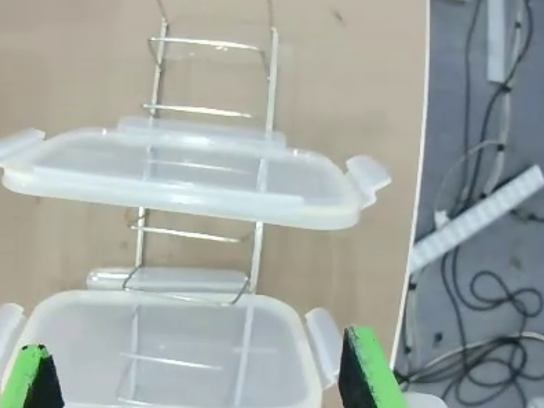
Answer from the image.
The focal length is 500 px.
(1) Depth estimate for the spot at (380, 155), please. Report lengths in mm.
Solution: That's 378 millimeters.
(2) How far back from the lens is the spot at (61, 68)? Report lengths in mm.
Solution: Close to 366 millimeters.
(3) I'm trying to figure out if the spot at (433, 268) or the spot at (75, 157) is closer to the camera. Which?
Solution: Pretty sure it's the spot at (75, 157).
